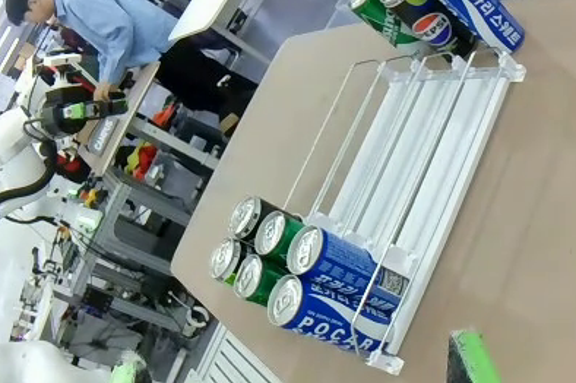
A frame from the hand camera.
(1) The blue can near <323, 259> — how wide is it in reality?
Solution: Best guess: 5.1 centimeters.
